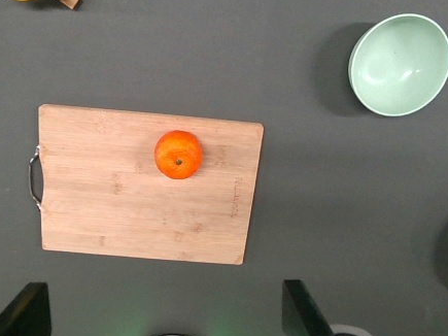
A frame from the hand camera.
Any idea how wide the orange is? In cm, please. 6.5 cm
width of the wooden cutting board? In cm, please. 32.4 cm
